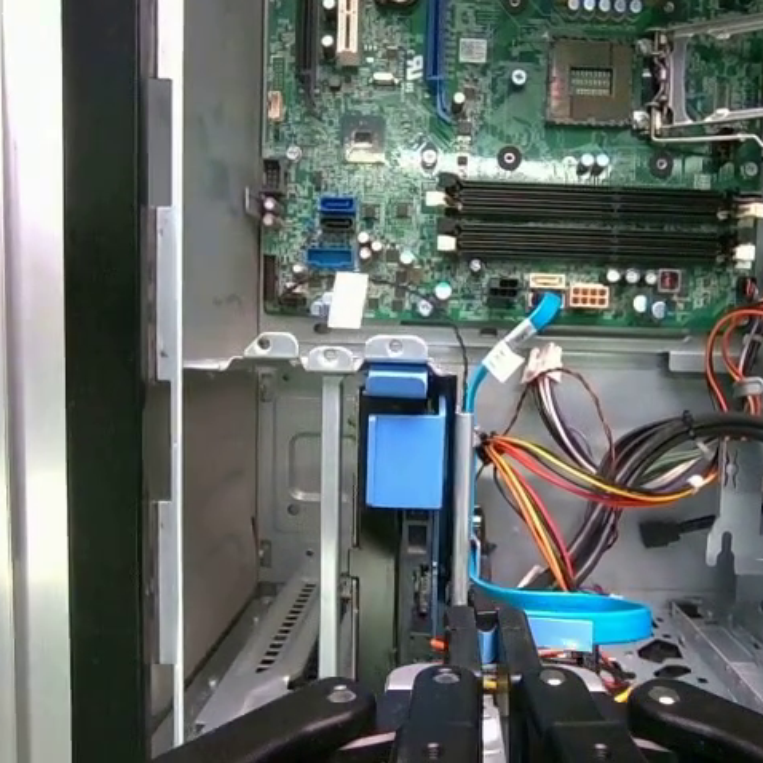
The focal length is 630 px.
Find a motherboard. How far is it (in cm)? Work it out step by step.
Pixel: (465, 155)
Edge pixels: (264, 165), (762, 165)
Size in the image = 762 - 264 = 498 px
Actual size ≈ 24.3 cm
Distance from the camera = focal length * actual size / size in the image = 630 * 24.3 / 498 = 30.7 cm
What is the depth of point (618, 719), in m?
0.099
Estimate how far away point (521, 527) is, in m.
0.334
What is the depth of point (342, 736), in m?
0.097
